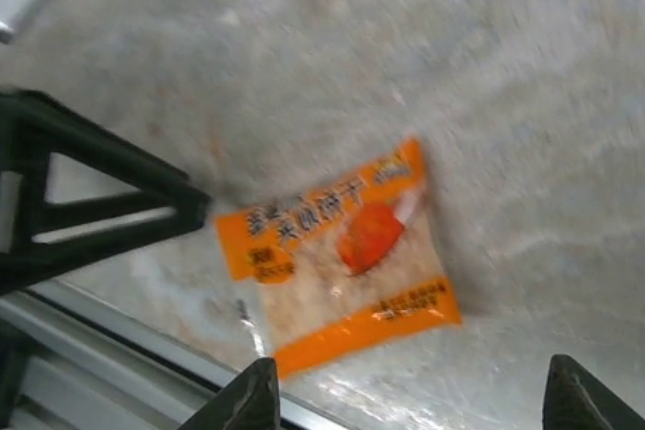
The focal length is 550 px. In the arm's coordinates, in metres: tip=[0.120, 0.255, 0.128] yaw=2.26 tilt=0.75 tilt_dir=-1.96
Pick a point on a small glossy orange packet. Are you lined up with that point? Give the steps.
Small glossy orange packet: pixel (342, 260)
Spot straight below the gripper: (545, 339)
Error right in the picture ≈ -0.072 m
Error up in the picture ≈ 0.029 m
Picture right, in the arm's axes = (cos(yaw), sin(yaw)) = (cos(2.26), sin(2.26)) = (-0.636, 0.772)
Picture up, in the arm's axes = (-sin(yaw), cos(yaw)) = (-0.772, -0.636)
Move = error right × picture right + error up × picture up = -0.072 × (-0.636, 0.772) + 0.029 × (-0.772, -0.636) = (0.023, -0.074) m
Target = tip + move = (0.120, 0.255) + (0.023, -0.074) = (0.143, 0.181) m
Distance to move = √(0.023² + (-0.074)²) = 0.077 m
Lined up (within 0.02 m)? 0.077 ≥ 0.02, so no
